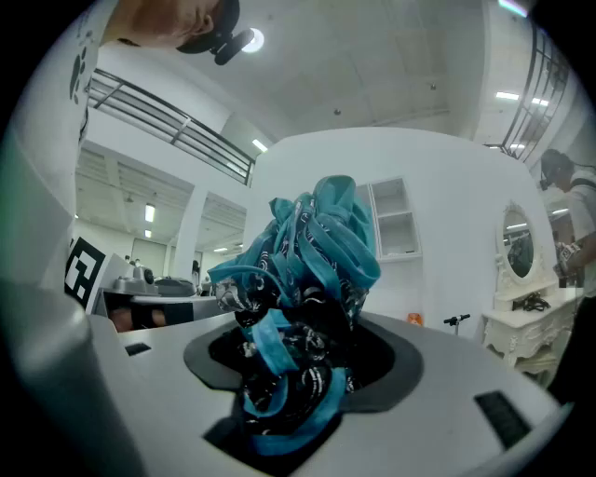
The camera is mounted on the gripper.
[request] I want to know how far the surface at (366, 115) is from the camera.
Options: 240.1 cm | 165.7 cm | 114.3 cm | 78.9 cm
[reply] 240.1 cm
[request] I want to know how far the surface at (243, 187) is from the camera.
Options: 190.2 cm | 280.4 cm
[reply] 280.4 cm
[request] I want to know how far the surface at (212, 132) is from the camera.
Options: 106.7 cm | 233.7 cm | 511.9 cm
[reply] 233.7 cm
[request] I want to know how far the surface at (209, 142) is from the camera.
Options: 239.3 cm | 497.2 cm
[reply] 239.3 cm
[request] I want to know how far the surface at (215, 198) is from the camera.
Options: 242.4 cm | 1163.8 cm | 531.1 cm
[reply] 242.4 cm
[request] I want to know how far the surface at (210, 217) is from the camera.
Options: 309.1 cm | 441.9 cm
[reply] 309.1 cm
